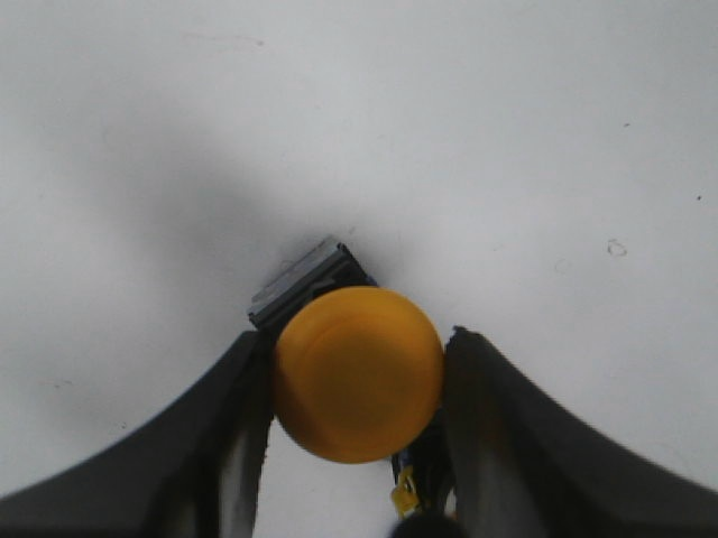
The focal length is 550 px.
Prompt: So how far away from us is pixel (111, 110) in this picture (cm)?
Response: About 17.2 centimetres

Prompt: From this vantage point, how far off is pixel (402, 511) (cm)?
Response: About 17.1 centimetres

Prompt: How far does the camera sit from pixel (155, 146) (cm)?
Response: About 17.6 centimetres

